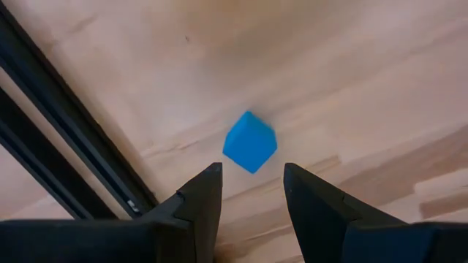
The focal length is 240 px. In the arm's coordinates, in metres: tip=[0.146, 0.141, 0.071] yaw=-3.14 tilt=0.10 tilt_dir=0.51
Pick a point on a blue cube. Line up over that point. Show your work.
Blue cube: at (251, 145)
Spot straight below the gripper: (258, 123)
Error right in the image ≈ -0.005 m
Error up in the image ≈ -0.013 m
Image right, in the arm's axes = (cos(yaw), sin(yaw)) = (cos(-3.14), sin(-3.14)) = (-1.000, -0.002)
Image up, in the arm's axes = (-sin(yaw), cos(yaw)) = (0.002, -1.000)
Move = error right * image right + error up * image up = -0.005 * (-1.000, -0.002) + (-0.013) * (0.002, -1.000) = (0.005, 0.013) m
Target = tip + move = (0.146, 0.141) + (0.005, 0.013) = (0.151, 0.154) m
Distance to move = sqrt(0.005^2 + 0.013^2) = 0.014 m
Already lined up (within 0.02 m)? 0.014 < 0.02, so yes
